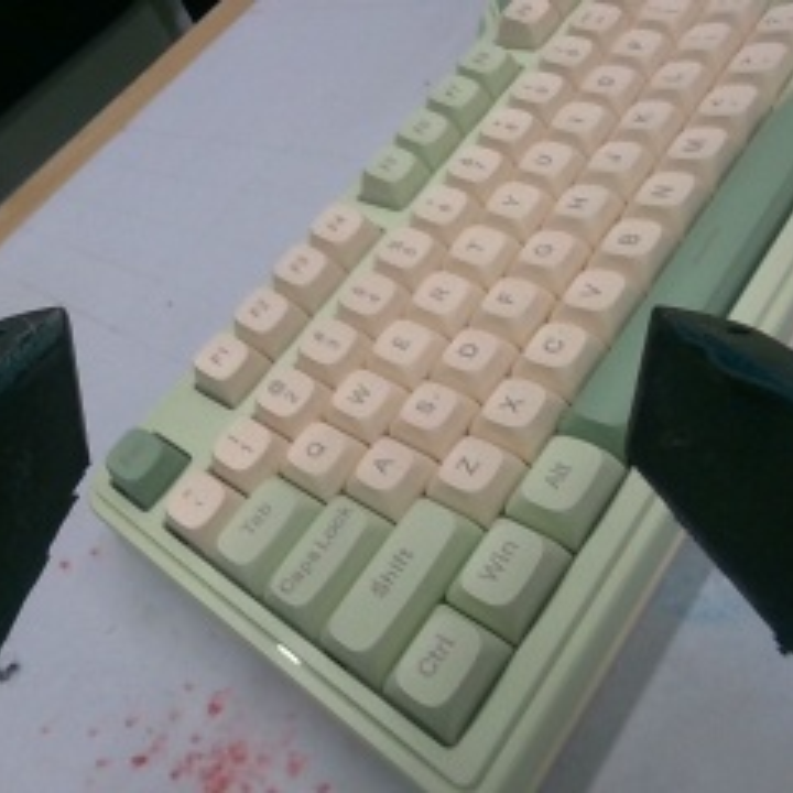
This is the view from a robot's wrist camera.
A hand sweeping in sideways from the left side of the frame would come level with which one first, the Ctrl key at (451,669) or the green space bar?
the Ctrl key
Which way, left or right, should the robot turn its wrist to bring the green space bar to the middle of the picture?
right
